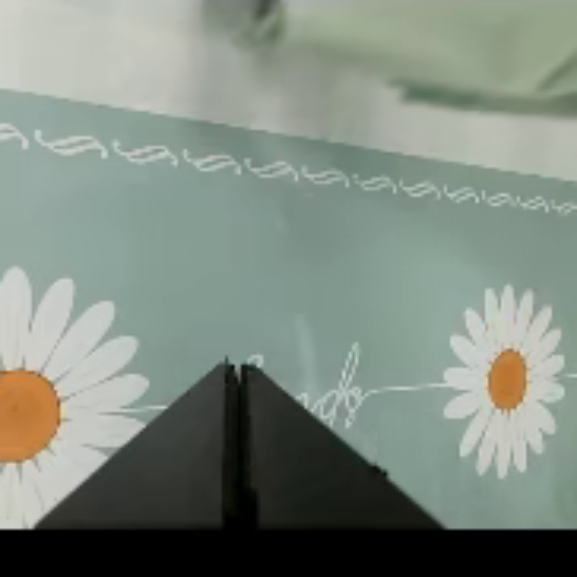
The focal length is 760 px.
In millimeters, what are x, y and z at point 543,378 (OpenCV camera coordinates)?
(169, 60, 513)

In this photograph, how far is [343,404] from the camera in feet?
1.345

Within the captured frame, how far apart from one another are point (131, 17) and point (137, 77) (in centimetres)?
2.6

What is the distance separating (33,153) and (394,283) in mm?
212

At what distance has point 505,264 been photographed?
488 millimetres

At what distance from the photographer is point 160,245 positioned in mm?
343

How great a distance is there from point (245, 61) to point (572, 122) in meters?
0.264

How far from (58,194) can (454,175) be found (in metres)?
0.244

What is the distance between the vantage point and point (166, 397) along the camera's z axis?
1.135ft

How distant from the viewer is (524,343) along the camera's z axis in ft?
1.643

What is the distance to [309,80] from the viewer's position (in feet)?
1.282

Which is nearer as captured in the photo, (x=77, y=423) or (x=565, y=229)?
(x=77, y=423)

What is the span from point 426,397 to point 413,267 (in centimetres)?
7.6

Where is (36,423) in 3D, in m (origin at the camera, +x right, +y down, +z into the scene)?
(-0.104, 0.056, 0.310)

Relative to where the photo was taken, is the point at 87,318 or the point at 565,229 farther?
the point at 565,229

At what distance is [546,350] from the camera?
1.688ft

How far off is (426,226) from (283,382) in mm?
131

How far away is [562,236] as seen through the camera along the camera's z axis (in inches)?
20.55

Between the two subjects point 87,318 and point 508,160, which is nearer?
point 87,318

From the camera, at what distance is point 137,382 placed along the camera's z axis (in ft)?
1.106

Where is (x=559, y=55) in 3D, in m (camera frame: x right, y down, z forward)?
(0.180, -0.155, 0.513)
